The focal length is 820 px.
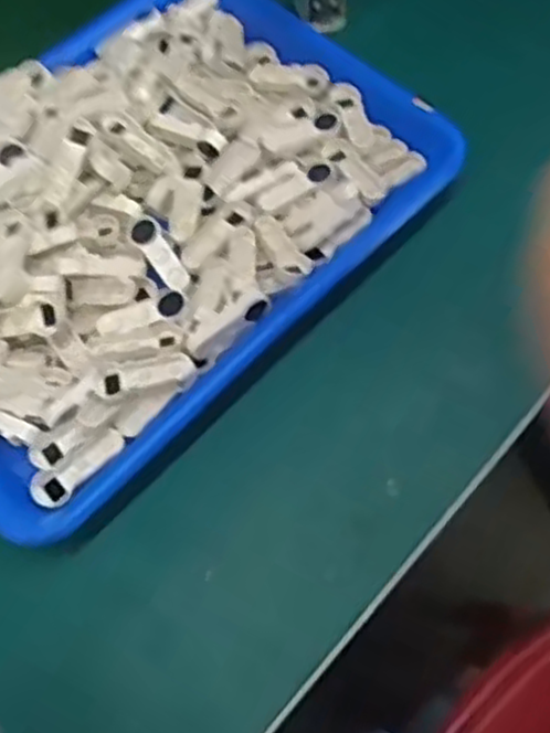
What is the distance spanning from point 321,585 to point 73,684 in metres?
0.12

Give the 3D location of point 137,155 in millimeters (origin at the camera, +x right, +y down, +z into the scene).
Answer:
(-81, -125, 476)

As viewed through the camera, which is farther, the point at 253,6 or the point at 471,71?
the point at 471,71

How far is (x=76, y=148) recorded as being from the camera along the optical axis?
1.517ft

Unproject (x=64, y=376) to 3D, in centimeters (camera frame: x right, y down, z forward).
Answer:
(-11.2, 0.4, 44.5)

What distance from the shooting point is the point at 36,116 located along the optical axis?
478 mm

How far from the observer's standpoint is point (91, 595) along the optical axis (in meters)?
0.42

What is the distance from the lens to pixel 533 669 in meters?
0.65

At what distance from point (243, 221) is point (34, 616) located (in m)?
0.23

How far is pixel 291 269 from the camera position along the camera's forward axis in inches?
18.05

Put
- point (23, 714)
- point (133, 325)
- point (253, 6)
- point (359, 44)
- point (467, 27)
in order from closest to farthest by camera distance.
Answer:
point (23, 714)
point (133, 325)
point (253, 6)
point (467, 27)
point (359, 44)

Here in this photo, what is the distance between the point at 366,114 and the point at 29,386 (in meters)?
0.26

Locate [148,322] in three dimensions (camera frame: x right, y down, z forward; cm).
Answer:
(-6.8, -2.5, 44.7)

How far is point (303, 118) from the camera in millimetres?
494

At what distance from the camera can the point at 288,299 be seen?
44.8cm

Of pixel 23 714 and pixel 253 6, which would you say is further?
pixel 253 6

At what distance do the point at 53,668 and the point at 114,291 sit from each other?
7.39 inches

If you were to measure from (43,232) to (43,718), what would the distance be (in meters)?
0.24

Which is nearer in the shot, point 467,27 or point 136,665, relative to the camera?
point 136,665

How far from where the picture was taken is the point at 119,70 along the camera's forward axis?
499 mm

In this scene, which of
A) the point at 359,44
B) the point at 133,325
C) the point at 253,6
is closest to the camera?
the point at 133,325

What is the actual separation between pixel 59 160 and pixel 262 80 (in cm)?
13.7

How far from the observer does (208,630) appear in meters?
0.41
